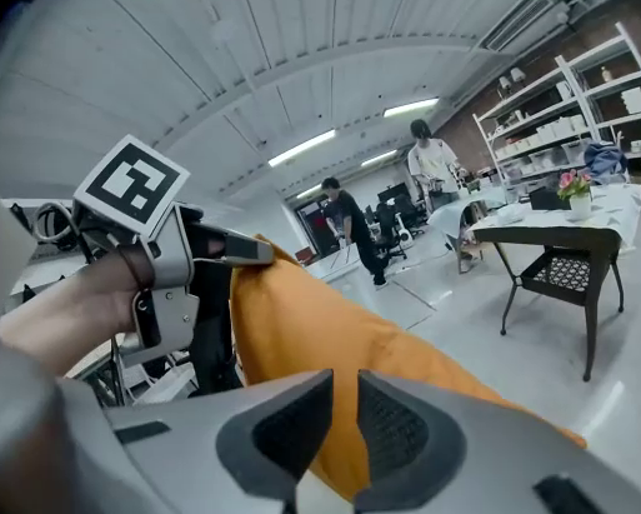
Prompt: I'd like to know how much farther the spot at 337,140 is than the spot at 410,287 from where the camera is.
Response: 2.12 meters.

Prompt: What's the depth of the spot at 400,314 in this frame?
Response: 1.62 meters.

Prompt: Estimate depth: the spot at 514,253.
Response: 1.36 meters.

Prompt: Which is further off, the spot at 253,125 or the spot at 491,196?
Response: The spot at 253,125.

Prompt: Can you tell how far the spot at 417,330 is from the camera?
Response: 1.25 meters.

Prompt: What's the as-the-crow-flies distance from the spot at 410,287 to the spot at 514,253?
Response: 1.22 meters.

